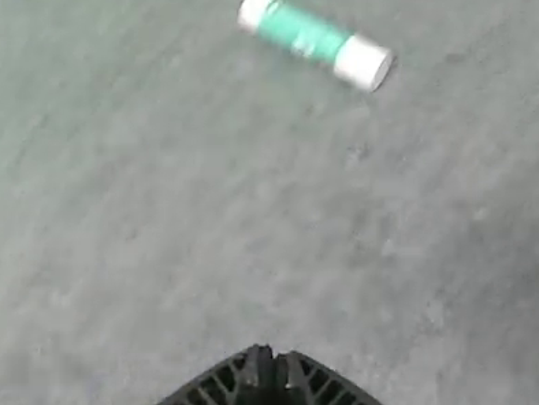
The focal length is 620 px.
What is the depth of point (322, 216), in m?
0.307
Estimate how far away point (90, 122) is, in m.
0.344
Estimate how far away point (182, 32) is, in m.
0.350
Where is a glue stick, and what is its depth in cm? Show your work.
Pixel: (316, 37)
Edge pixels: (243, 3), (386, 74)
Size in the image = sqrt((386 - 243)^2 + (74 - 3)^2) = 160 px
True size ≈ 8.9 cm
Distance from the camera = focal length * true size / size in the image = 620 * 8.9 / 160 = 34.5 cm
